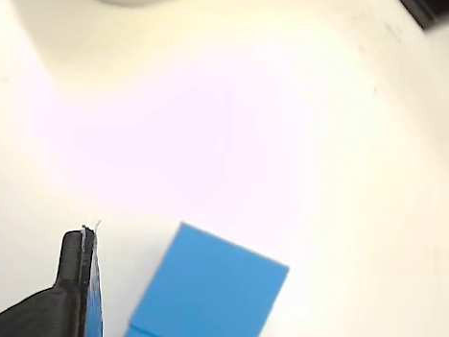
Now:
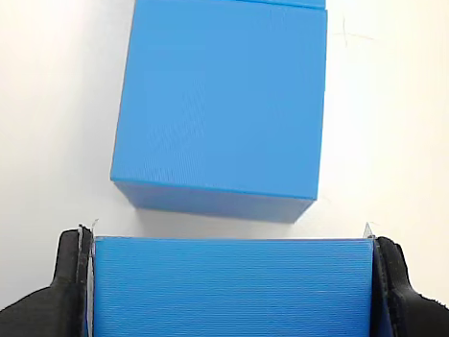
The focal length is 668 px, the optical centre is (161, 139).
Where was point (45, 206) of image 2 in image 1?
out of view
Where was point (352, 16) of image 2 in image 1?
out of view
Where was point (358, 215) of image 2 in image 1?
out of view
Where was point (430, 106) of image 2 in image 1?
out of view
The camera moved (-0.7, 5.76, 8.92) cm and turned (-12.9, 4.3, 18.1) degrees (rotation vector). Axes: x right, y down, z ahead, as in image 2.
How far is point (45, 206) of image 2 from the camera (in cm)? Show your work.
Match in image 1: out of view, so can't triangulate
Estimated depth ≈ 21.7 cm
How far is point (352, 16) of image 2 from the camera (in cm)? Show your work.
Match in image 1: out of view, so can't triangulate
Estimated depth ≈ 23.4 cm
